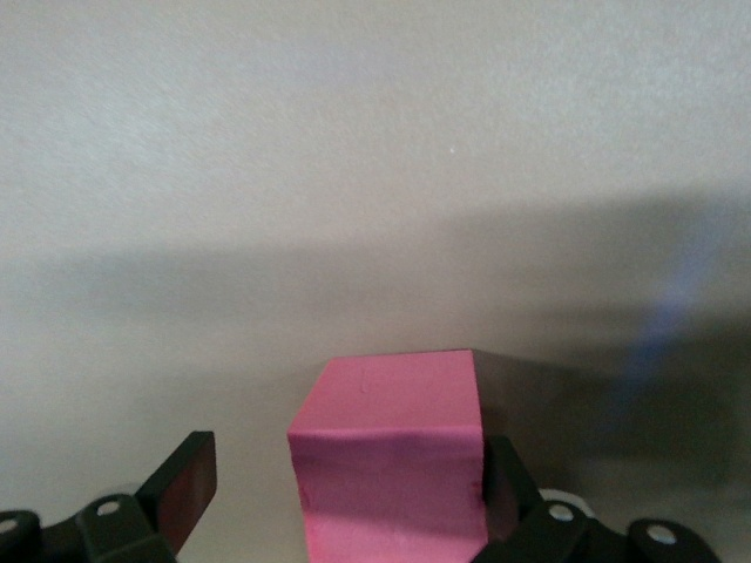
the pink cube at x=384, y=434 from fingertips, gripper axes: 1.2 centimetres right; 2.1 centimetres up; 2.8 centimetres back.
